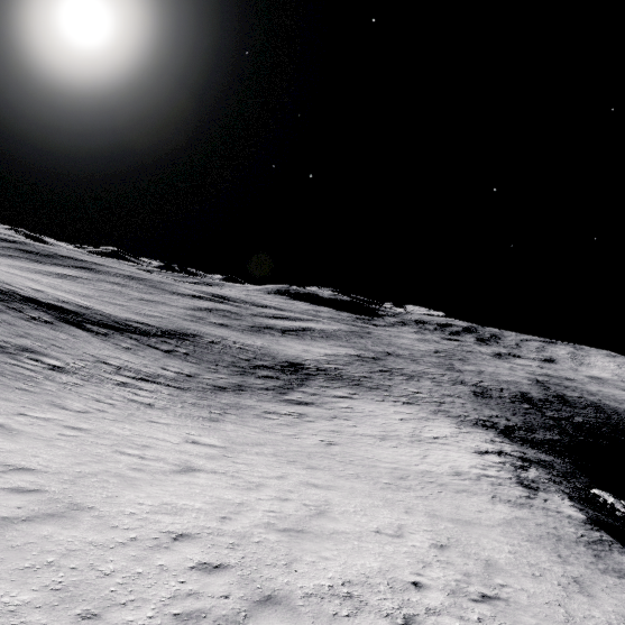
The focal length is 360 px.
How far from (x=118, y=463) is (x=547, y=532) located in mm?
13573

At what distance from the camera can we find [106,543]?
5.66 meters

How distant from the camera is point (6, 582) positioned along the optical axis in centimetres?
429

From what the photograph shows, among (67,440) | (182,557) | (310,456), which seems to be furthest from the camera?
(310,456)

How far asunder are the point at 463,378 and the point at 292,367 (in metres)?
29.0

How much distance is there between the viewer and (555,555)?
964 centimetres

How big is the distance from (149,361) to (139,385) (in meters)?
6.77

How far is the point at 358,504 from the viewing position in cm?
1054

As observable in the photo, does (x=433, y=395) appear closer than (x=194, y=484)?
No

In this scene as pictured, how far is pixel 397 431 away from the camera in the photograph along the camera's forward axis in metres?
24.2

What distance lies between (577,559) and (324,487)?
7338mm

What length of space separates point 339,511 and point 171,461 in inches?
209

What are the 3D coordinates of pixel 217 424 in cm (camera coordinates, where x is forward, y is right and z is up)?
(1764, -480, -574)

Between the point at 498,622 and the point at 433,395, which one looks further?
the point at 433,395

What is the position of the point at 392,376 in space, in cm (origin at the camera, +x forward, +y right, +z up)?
(4607, 1023, -855)

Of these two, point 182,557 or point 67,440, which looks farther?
point 67,440

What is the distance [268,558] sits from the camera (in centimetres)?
641

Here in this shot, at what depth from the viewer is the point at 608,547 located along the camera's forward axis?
39.1 feet

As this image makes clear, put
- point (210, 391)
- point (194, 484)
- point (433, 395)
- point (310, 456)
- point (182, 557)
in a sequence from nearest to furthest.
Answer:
point (182, 557) < point (194, 484) < point (310, 456) < point (210, 391) < point (433, 395)

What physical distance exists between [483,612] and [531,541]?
18.0 ft

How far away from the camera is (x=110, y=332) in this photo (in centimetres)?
3208

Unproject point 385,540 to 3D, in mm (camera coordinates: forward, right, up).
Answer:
(8366, 1747, -5523)

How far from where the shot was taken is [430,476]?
1562cm
